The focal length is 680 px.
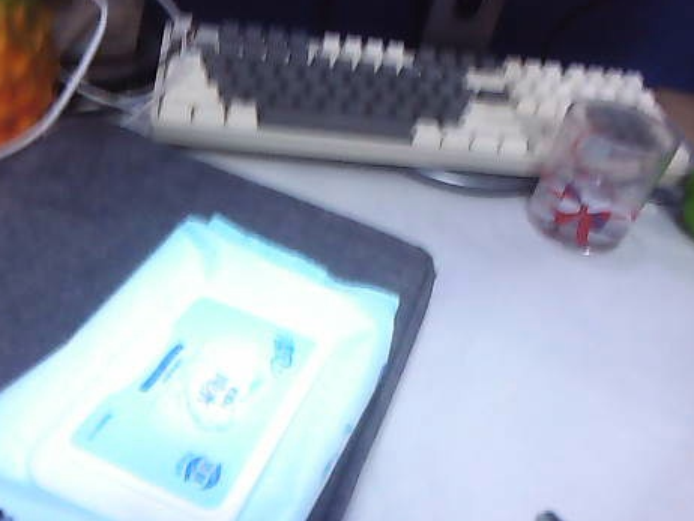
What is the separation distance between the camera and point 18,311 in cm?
32.7

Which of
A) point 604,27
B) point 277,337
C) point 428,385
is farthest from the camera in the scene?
point 604,27

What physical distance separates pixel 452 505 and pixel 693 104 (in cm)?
56.2

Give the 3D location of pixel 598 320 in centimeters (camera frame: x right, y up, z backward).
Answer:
(16.5, -3.9, -45.3)

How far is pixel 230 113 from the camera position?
498mm

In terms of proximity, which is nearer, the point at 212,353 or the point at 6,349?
the point at 212,353

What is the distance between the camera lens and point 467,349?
0.41m

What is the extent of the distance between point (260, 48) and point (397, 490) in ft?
1.23

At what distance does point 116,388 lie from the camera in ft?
0.84

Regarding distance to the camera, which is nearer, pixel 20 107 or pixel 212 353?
pixel 212 353

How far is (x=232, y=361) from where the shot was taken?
275mm

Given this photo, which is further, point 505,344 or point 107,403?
point 505,344

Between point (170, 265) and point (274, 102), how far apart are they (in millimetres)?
236

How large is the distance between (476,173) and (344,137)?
11.5cm

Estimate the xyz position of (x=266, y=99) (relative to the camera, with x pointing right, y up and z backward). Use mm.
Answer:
(-61, 122, -514)

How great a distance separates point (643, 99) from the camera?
622 millimetres

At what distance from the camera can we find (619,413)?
392mm

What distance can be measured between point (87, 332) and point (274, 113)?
0.906ft

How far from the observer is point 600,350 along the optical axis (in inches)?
16.94

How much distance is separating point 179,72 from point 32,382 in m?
0.32

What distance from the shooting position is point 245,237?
0.35 metres

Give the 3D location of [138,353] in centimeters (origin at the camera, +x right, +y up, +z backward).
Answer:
(-8.2, -3.7, -26.9)

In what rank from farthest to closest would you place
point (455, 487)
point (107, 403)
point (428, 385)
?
point (428, 385), point (455, 487), point (107, 403)
